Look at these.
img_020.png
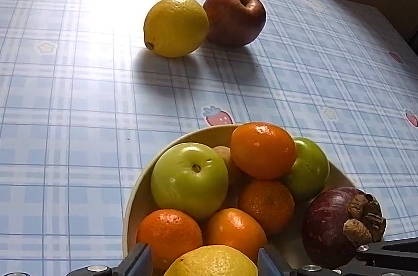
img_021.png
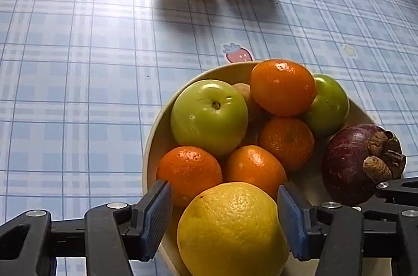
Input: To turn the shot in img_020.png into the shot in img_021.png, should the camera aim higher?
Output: No
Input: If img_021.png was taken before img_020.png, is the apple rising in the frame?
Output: No
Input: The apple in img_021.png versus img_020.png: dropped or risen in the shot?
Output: Risen
